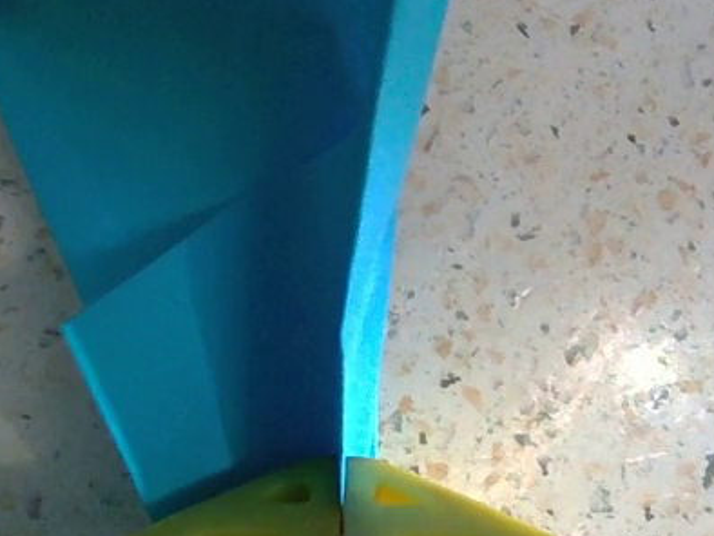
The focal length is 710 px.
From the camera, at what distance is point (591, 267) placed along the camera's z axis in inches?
4.37

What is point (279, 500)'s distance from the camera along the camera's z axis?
0.263 feet

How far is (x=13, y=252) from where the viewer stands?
3.61 inches

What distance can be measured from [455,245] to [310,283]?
2.4cm

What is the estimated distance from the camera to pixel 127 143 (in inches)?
3.70

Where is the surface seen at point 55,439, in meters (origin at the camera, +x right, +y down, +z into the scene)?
(-0.039, 0.022, 0.091)

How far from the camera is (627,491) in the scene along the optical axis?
4.31 inches

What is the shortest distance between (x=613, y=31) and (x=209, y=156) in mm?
69

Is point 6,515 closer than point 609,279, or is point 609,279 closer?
point 6,515

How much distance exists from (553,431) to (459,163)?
0.043 meters

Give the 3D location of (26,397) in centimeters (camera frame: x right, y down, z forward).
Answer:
(-4.3, 1.7, 9.1)

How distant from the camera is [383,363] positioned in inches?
4.02

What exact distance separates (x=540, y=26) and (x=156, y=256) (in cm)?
7.0

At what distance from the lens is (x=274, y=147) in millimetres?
100

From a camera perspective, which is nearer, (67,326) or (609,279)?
(67,326)

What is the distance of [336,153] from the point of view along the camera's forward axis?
101mm

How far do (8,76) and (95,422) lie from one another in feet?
0.156

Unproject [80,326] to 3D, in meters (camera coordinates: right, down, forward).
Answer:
(-0.036, 0.008, 0.090)

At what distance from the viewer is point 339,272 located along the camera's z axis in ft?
0.322

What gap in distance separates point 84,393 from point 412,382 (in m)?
0.045
